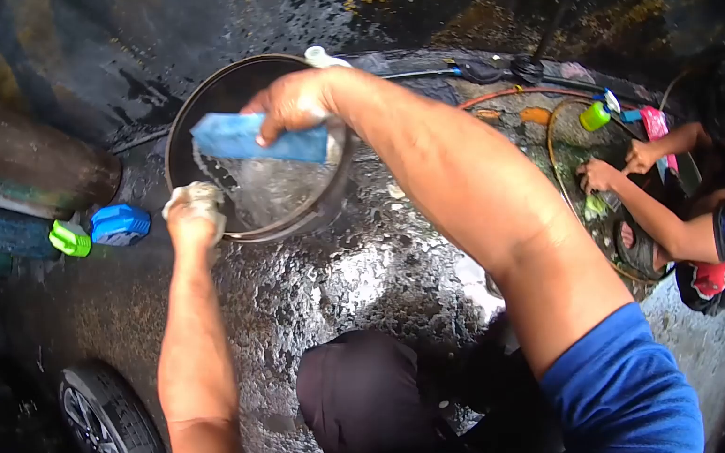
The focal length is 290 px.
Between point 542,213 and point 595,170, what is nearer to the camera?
point 542,213

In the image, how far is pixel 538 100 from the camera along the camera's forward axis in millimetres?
763

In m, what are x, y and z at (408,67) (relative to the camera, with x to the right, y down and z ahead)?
(0.144, -0.502, 0.803)

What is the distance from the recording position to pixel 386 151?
24.2 centimetres

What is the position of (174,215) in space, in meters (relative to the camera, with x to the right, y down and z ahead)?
(-0.256, -0.019, 0.334)

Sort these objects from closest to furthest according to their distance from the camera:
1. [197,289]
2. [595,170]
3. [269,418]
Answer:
[197,289]
[595,170]
[269,418]

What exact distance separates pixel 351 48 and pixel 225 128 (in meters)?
0.600

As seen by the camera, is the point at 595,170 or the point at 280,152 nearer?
the point at 280,152

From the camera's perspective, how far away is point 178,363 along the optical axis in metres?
0.248

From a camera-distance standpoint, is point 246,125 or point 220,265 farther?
point 220,265

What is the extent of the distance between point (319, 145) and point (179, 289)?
24.4cm

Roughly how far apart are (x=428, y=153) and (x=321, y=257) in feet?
1.830

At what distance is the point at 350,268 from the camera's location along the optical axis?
0.713m

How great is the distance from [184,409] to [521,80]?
3.701 feet

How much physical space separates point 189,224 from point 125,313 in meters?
0.841

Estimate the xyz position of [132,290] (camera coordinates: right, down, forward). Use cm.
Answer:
(-82.2, 21.1, 77.1)

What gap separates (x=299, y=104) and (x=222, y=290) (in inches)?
25.73

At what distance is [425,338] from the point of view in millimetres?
675

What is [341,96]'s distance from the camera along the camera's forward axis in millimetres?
248

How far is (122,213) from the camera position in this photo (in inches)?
26.48

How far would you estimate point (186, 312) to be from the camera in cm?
28.2

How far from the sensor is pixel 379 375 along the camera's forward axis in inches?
13.50

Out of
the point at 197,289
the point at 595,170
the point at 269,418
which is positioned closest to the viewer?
the point at 197,289
